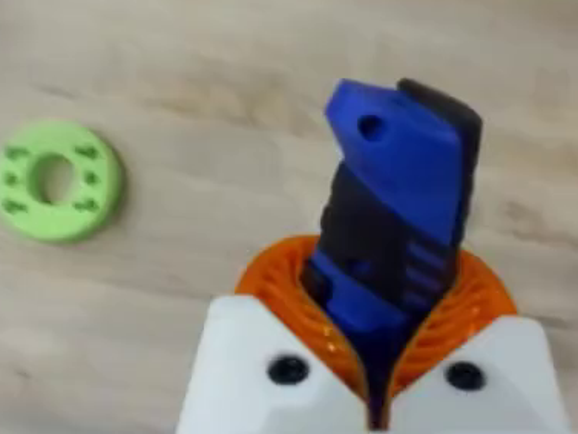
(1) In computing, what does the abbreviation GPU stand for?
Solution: Graphics processing unit
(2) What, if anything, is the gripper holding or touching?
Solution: It is holding a blue and black object that looks like a tool handle.
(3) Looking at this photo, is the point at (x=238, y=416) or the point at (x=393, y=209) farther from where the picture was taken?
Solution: the point at (x=393, y=209)
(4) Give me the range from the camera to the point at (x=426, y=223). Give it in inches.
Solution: approximately 6.3 inches
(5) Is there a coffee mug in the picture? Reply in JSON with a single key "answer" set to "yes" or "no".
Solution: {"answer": "no"}
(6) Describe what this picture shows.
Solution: A gripper with white and orange fingers is above a pale wood-grain surface with a blue and black object between its fingers, and a light green ring-shaped piece lies off to the left.
